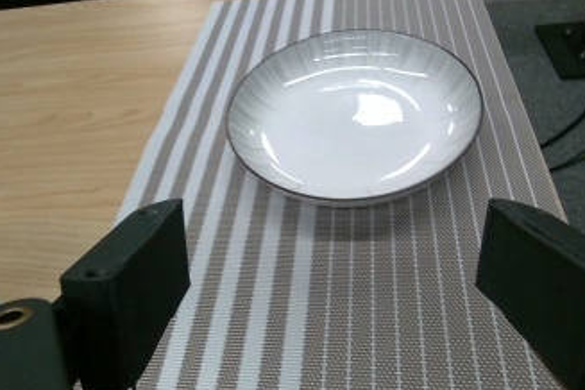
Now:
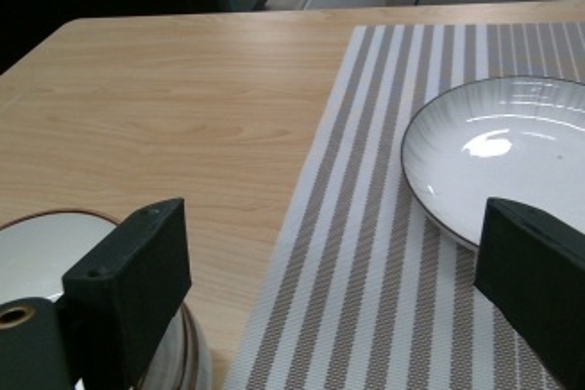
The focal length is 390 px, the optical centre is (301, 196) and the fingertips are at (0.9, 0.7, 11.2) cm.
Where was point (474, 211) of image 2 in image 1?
[308, 165]
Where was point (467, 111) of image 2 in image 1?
[302, 69]
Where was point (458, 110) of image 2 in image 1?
[292, 68]
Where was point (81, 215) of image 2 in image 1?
out of view
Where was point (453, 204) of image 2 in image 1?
[283, 158]
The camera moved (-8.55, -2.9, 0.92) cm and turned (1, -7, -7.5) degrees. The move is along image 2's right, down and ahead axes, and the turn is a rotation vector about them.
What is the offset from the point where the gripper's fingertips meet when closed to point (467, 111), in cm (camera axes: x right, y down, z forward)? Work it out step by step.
Match in image 1: (302, 69)
Lens distortion: small
With the camera's turn undone = (302, 69) rotated by (-1, 7, 7.5) degrees = (366, 80)
Shift in x = 366 − 467 = -101 px
Pixels from centre = 366 − 301 = 65 px
Depth = (focal length × move right − pixels from centre × move ahead) / shift = (390 × (-8.55) − 65 × 0.92) / (-101) = (-3334.5 − 59.8) / (-101) = -3394.3 / (-101) = 33.6 cm
Right of the camera = (x − centre x) × depth / focal length = (467 − 301) × 33.6 / 390 = 14.3 cm
Down from the camera = (y − centre y) × depth / focal length = (111 − 196) × 33.6 / 390 = -7.3 cm
From the fingertips = (right, down, depth) − fingertips = (14.3, -7.3, 33.6) − (0.9, 0.7, 11.2) = (13.4, -8.0, 22.4) cm
Between the fingers? no
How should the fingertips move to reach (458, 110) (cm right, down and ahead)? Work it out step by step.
Match in image 1: (292, 68)
Lens distortion: small
With the camera's turn undone = (292, 68) rotated by (-1, 7, 7.5) degrees = (356, 78)
Shift in x = 356 − 458 = -102 px
Pixels from centre = 356 − 301 = 55 px
Depth = (focal length × move right − pixels from centre × move ahead) / shift = (390 × (-8.55) − 55 × 0.92) / (-102) = (-3334.5 − 50.6) / (-102) = -3385.1 / (-102) = 33.2 cm
Right of the camera = (x − centre x) × depth / focal length = (458 − 301) × 33.2 / 390 = 13.4 cm
Down from the camera = (y − centre y) × depth / focal length = (110 − 196) × 33.2 / 390 = -7.3 cm
From the fingertips = (right, down, depth) − fingertips = (13.4, -7.3, 33.2) − (0.9, 0.7, 11.2) = (12.5, -8.0, 22.0) cm
Between the fingers? no
